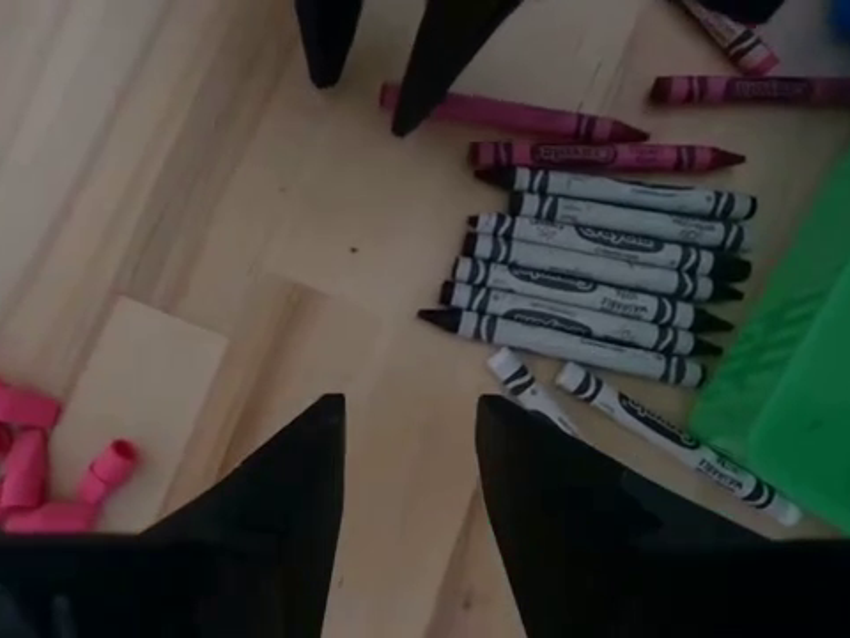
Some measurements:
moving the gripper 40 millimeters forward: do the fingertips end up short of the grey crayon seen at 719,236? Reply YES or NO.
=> YES.
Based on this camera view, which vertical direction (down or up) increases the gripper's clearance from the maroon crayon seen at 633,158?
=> Down.
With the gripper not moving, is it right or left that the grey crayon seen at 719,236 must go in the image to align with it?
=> Left.
